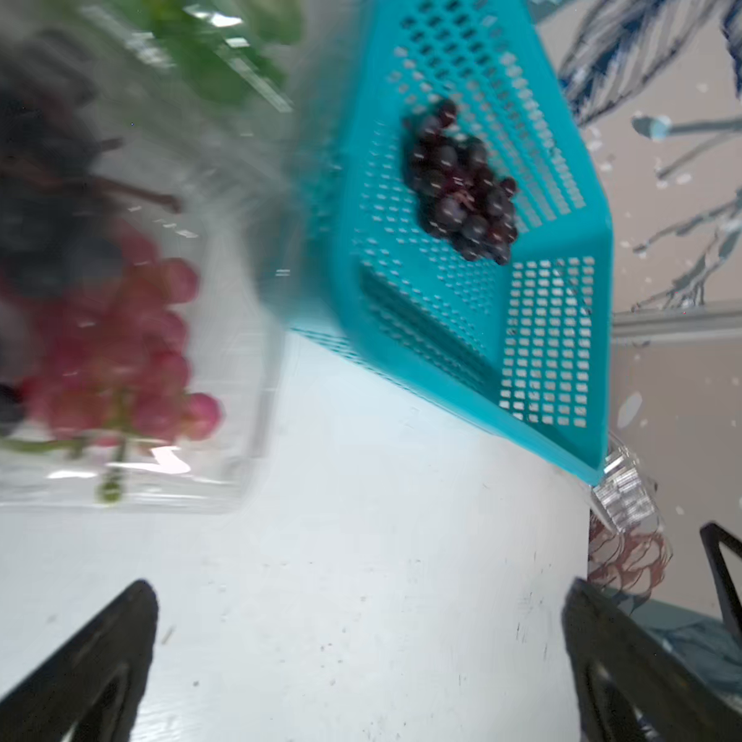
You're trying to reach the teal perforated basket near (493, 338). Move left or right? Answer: Should be right.
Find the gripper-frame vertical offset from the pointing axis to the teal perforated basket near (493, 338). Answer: Move the gripper 9.0cm down.
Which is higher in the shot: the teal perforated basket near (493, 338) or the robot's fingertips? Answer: In the shot, the teal perforated basket near (493, 338) appears higher than the robot's fingertips.
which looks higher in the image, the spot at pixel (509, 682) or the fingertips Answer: In the image, the fingertips appear higher than the spot at pixel (509, 682).
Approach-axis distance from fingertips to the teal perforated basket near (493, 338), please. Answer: Around 34.2cm to go.
